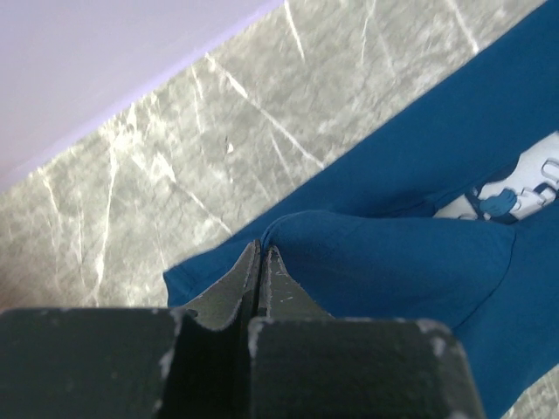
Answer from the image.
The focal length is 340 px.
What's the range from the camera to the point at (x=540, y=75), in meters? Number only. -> 0.294
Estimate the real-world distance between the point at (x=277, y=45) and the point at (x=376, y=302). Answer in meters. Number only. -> 0.246
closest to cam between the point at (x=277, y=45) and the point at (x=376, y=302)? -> point at (x=376, y=302)
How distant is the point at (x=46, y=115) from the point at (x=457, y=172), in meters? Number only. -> 0.362
